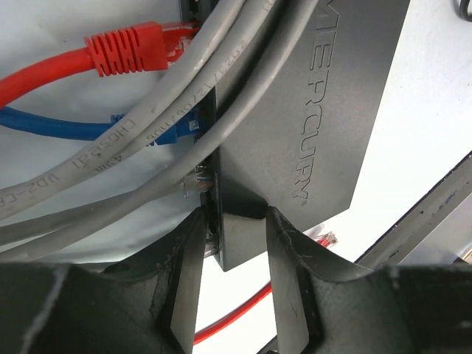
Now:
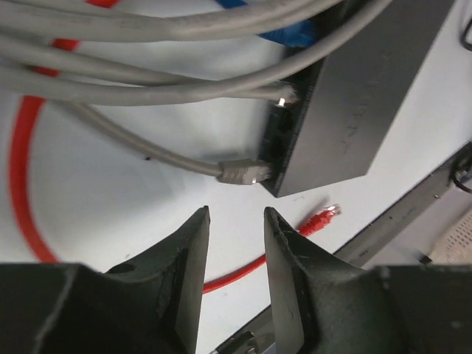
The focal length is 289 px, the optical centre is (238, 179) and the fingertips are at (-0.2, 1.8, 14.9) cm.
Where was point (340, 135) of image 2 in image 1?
[287, 193]
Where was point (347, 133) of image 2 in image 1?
[298, 188]
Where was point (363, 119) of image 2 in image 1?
[315, 168]
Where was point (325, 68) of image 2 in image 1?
[226, 151]
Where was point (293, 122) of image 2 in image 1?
[214, 202]
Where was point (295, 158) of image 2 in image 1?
[228, 235]
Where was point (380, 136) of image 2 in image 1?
[354, 168]
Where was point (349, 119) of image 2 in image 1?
[294, 175]
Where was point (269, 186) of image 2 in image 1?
[216, 260]
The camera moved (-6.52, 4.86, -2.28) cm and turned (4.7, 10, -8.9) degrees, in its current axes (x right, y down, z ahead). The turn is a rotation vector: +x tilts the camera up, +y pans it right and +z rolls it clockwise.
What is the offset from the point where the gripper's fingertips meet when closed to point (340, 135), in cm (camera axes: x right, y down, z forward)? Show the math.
In image 1: (287, 193)
Lens distortion: small
Without the rotation = (287, 193) rotated by (-4.7, -10, 8.9) degrees = (232, 220)
Parallax in x = 232 − 340 = -108 px
Pixels from centre = 232 − 238 = -6 px
Depth = (focal length × move right − pixels from centre × move ahead) ÷ parallax = (289 × (-6.52) − (-6) × (-2.28)) ÷ (-108) = (-1884.28 − 13.68) ÷ (-108) = -1897.96 ÷ (-108) = 17.6 cm
Right of the camera = (x − centre x) × depth ÷ focal length = (340 − 238) × 17.6 ÷ 289 = 6.2 cm
Down from the camera = (y − centre y) × depth ÷ focal length = (135 − 179) × 17.6 ÷ 289 = -2.7 cm
Offset = (right, down, depth) − fingertips = (6.2, -2.7, 17.6) − (-0.2, 1.8, 14.9) = (6.4, -4.5, 2.7) cm
Is that point where the fingertips would close? no
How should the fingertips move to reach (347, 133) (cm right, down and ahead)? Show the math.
In image 1: (298, 188)
Lens distortion: small
Without the rotation = (298, 188) rotated by (-4.7, -10, 8.9) degrees = (243, 217)
Parallax in x = 243 − 347 = -104 px
Pixels from centre = 243 − 238 = 5 px
Depth = (focal length × move right − pixels from centre × move ahead) ÷ parallax = (289 × (-6.52) − 5 × (-2.28)) ÷ (-104) = (-1884.28 − (-11.4)) ÷ (-104) = -1872.88 ÷ (-104) = 18.0 cm
Right of the camera = (x − centre x) × depth ÷ focal length = (347 − 238) × 18.0 ÷ 289 = 6.8 cm
Down from the camera = (y − centre y) × depth ÷ focal length = (133 − 179) × 18.0 ÷ 289 = -2.9 cm
Offset = (right, down, depth) − fingertips = (6.8, -2.9, 18.0) − (-0.2, 1.8, 14.9) = (7.0, -4.7, 3.1) cm
Is that point where the fingertips would close? no
